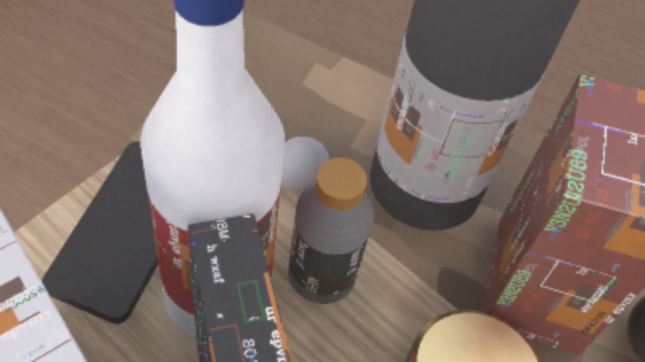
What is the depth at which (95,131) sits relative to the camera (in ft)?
5.482

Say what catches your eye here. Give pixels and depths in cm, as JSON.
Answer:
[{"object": "phone", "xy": [108, 246], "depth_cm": 56.3}, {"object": "box", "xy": [242, 351], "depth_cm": 36.0}, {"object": "bottle", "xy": [330, 232], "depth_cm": 49.0}]

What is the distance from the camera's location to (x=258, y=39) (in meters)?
0.702

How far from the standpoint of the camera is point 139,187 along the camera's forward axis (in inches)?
23.37

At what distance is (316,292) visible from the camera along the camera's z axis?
1.810ft

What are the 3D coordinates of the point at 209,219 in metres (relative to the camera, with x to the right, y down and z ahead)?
(-0.059, 0.020, 0.403)

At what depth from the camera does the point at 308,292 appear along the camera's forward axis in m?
0.556

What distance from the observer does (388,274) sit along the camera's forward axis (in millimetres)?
585

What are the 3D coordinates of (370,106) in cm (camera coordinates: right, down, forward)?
(3.9, -6.3, 67.1)

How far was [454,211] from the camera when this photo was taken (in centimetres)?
59.0

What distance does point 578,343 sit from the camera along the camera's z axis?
1.816 feet

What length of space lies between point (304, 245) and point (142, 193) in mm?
153
